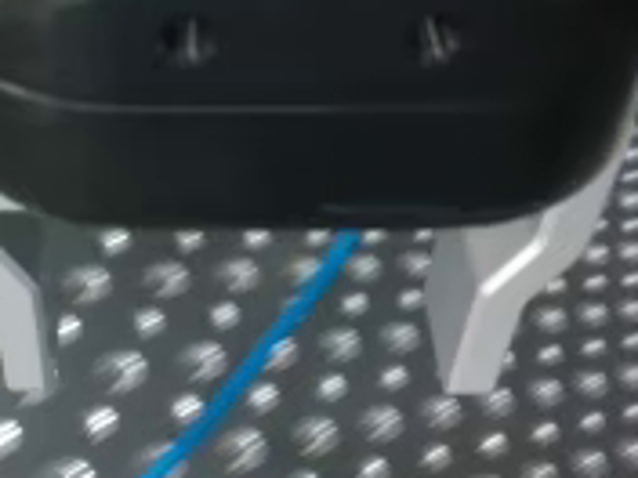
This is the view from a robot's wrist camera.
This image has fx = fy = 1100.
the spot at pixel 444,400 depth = 25.7 centimetres
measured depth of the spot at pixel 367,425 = 23.5 centimetres
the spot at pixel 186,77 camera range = 8.0 centimetres
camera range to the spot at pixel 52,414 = 18.7 centimetres
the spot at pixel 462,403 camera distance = 25.9 centimetres
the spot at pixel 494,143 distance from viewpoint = 8.8 centimetres
